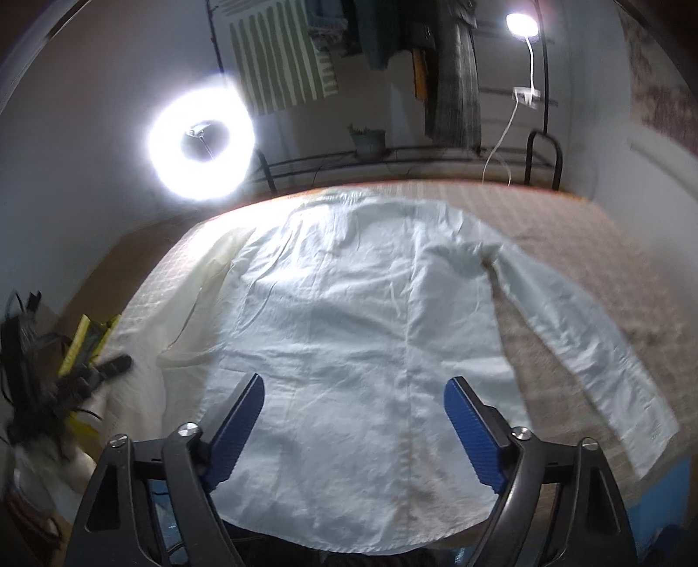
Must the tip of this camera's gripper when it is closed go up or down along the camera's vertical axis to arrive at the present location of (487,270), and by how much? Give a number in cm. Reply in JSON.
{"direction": "up", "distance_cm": 8.1}

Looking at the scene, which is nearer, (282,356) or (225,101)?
(282,356)

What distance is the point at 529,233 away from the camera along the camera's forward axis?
39.0 centimetres

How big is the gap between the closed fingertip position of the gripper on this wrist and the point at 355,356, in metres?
0.15

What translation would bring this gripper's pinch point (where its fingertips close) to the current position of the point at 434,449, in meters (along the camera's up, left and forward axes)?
(-0.090, -0.073, 0.070)

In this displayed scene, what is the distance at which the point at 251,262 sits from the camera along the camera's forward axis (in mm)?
450

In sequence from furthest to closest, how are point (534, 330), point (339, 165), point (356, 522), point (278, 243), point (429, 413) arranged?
point (339, 165) → point (278, 243) → point (534, 330) → point (429, 413) → point (356, 522)

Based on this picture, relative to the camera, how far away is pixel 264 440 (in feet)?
0.74

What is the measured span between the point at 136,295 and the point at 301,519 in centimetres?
65.8

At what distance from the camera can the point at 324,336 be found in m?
0.30

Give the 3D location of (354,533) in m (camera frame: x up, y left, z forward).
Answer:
(-0.186, -0.005, 0.157)

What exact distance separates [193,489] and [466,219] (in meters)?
0.49

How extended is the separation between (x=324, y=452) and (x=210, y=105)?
0.77 metres

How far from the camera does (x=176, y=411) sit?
268 millimetres

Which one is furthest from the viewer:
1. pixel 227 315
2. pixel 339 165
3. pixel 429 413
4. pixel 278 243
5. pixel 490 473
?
pixel 339 165

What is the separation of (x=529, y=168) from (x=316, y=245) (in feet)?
4.50

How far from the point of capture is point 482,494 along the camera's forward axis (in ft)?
0.53

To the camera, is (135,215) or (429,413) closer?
(429,413)

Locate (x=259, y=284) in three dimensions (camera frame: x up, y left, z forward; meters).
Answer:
(0.028, 0.135, 0.391)

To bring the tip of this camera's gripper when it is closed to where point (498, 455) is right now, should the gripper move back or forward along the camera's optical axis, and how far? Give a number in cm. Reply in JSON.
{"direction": "back", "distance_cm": 6.7}

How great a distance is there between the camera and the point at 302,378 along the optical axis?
0.27 meters

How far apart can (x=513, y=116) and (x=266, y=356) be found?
1.74 meters

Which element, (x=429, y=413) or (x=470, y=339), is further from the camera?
(x=470, y=339)

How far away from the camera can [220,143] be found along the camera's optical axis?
0.55 meters

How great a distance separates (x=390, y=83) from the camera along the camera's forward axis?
109.2 centimetres

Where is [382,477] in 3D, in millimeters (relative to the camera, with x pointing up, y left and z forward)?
(-146, -28, 189)

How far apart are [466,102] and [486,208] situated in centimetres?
56.2
